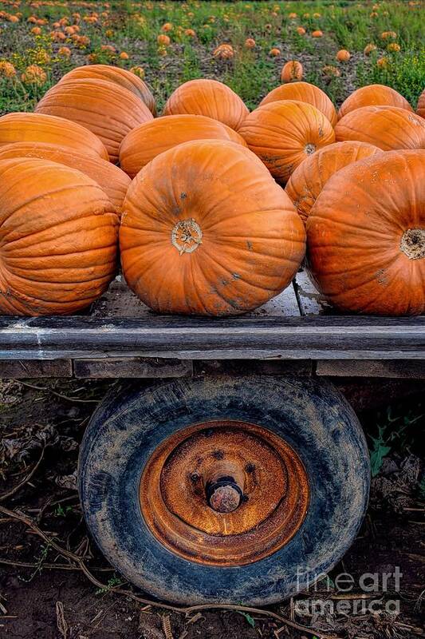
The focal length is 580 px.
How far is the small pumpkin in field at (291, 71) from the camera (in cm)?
775.8
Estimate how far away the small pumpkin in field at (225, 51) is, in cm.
969.5
